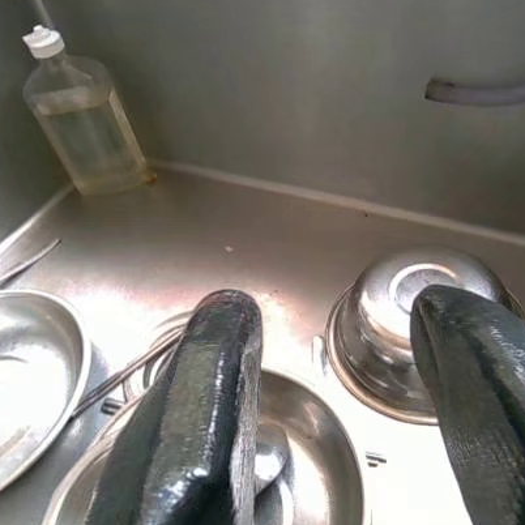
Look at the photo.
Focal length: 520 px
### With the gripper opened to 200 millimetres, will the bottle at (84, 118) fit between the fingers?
Yes.

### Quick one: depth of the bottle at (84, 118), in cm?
50.4

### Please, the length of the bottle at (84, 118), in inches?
6.7

